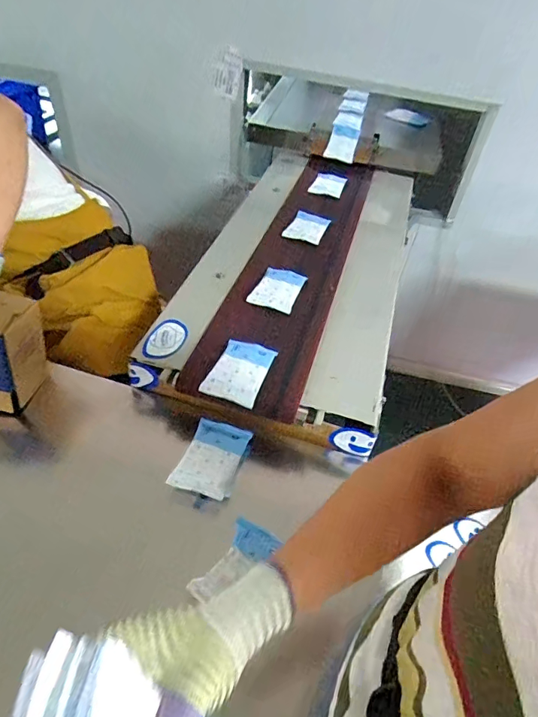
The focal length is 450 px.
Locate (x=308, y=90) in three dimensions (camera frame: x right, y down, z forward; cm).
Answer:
(12.4, -84.5, 143.1)

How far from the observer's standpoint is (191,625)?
29.5cm

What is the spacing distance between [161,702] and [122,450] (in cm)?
72.7

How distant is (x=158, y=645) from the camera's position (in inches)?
11.12

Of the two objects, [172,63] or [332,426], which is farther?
[172,63]

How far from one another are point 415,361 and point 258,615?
1.723 m

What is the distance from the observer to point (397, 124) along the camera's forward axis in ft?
5.261

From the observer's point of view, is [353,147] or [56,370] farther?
[353,147]

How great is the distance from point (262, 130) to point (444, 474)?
1308 mm

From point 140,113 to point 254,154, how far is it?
1.425ft

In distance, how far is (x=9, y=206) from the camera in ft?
2.204

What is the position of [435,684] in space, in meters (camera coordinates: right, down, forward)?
(0.101, 0.197, 0.275)

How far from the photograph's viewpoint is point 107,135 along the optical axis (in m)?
1.682

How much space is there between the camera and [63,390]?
87.5cm

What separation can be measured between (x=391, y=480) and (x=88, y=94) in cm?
168.6

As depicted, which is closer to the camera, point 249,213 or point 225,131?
point 225,131

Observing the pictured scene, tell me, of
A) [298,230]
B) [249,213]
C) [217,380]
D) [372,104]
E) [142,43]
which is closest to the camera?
[217,380]

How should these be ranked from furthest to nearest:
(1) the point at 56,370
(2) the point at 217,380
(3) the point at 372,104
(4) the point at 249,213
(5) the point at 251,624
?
(4) the point at 249,213 → (3) the point at 372,104 → (1) the point at 56,370 → (2) the point at 217,380 → (5) the point at 251,624

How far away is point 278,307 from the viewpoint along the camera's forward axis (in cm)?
90.6

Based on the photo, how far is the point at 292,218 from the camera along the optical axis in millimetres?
1093

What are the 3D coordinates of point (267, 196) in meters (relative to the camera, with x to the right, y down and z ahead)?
(-0.006, -0.551, 1.544)

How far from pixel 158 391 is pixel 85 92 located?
1.271 m

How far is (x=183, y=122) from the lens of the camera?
58.67 inches
